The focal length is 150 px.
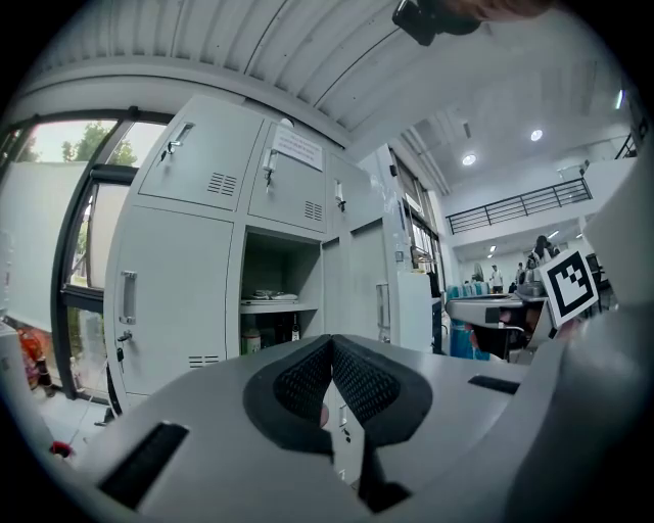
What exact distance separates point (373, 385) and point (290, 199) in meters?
0.489

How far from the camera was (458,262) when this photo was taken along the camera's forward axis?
537.4 cm

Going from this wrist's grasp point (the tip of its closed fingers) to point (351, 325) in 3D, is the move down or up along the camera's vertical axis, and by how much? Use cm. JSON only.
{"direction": "down", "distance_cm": 10.5}

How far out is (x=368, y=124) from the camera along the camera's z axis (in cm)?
124.1

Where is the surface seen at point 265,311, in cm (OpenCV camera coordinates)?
(-18.2, 14.5, 41.8)

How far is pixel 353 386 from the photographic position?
75mm

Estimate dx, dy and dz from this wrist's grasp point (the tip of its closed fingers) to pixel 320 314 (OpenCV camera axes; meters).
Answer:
(-0.033, 0.120, 0.377)

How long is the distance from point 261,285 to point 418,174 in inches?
235.61

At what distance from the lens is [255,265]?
70.7 cm

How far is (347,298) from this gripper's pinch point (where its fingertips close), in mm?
276

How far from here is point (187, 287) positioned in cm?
25.9

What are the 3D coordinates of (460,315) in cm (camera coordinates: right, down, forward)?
(16.6, 6.8, 15.2)

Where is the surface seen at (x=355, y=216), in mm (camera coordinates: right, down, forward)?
(116, -194, 641)

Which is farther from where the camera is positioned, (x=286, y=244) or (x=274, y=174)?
(x=286, y=244)

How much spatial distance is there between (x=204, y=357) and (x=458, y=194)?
821.7cm

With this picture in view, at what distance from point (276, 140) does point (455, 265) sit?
689.6 cm

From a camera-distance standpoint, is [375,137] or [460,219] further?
[460,219]

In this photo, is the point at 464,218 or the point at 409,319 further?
the point at 464,218

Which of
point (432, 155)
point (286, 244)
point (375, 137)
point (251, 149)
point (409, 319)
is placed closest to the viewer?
point (251, 149)

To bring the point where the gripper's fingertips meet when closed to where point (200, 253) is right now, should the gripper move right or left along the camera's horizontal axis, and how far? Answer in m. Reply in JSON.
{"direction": "left", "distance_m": 0.291}

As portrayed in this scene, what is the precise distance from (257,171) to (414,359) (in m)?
0.525

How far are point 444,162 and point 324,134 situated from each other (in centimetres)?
563.8

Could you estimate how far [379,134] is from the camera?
1229mm

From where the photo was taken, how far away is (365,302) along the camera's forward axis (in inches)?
13.56

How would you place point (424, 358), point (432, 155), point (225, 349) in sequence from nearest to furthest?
point (424, 358)
point (225, 349)
point (432, 155)

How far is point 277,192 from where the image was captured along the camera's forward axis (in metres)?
0.430

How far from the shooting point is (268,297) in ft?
1.672
